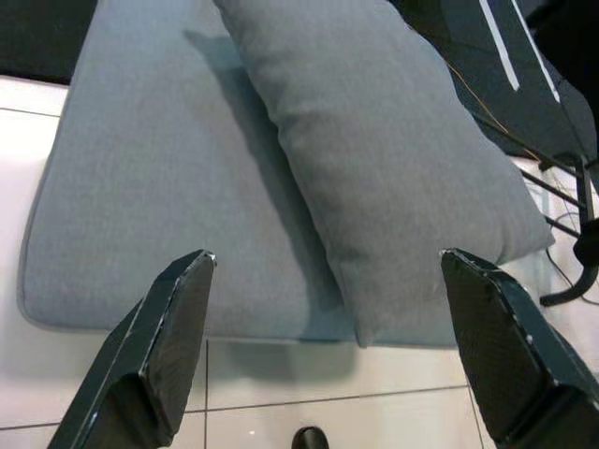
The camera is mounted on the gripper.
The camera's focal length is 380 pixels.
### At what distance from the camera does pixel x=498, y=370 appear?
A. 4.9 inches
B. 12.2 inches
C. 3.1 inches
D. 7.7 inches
C. 3.1 inches

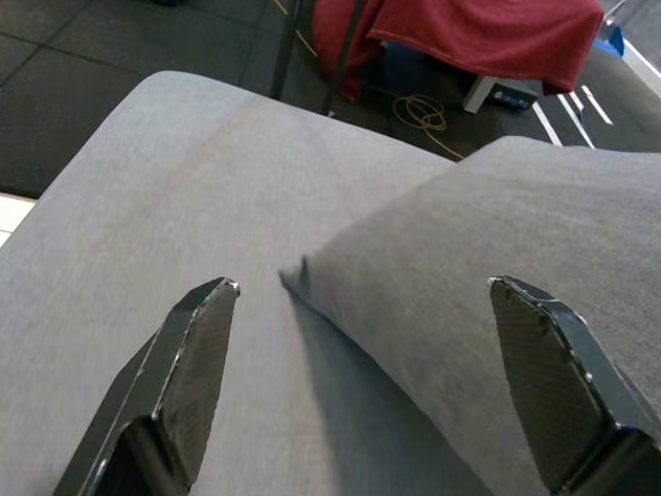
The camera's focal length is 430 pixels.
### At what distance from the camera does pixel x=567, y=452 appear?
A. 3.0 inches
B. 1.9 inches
A. 3.0 inches

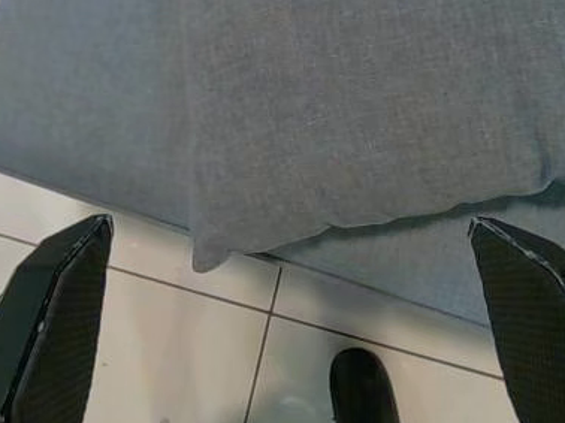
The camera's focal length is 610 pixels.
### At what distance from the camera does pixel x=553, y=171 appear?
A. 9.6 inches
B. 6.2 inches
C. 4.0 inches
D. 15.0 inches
A. 9.6 inches

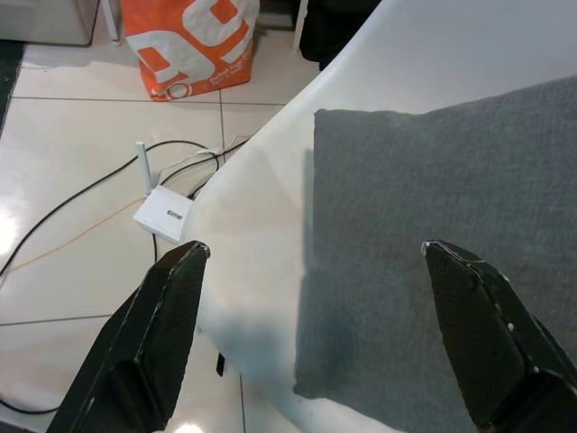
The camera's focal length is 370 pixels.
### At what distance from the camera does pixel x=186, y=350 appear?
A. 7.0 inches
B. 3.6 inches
B. 3.6 inches

